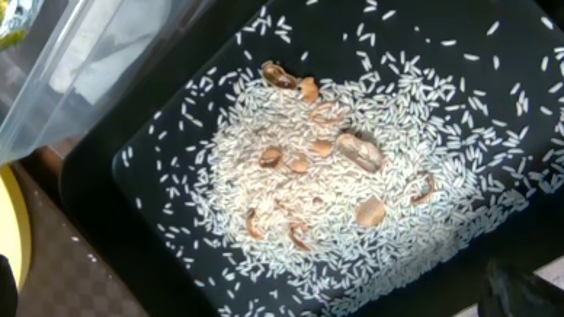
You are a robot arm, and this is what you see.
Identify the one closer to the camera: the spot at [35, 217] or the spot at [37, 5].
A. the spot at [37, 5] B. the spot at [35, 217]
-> A. the spot at [37, 5]
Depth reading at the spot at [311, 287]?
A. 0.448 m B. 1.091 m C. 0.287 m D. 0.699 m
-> C. 0.287 m
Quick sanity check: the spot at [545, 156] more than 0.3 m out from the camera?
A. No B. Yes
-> A. No
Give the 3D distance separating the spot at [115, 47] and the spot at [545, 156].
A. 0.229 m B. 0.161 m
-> A. 0.229 m
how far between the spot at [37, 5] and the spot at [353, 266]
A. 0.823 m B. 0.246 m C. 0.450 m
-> B. 0.246 m
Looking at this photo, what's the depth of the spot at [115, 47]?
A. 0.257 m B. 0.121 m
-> A. 0.257 m
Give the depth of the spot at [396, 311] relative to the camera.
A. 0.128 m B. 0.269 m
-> B. 0.269 m
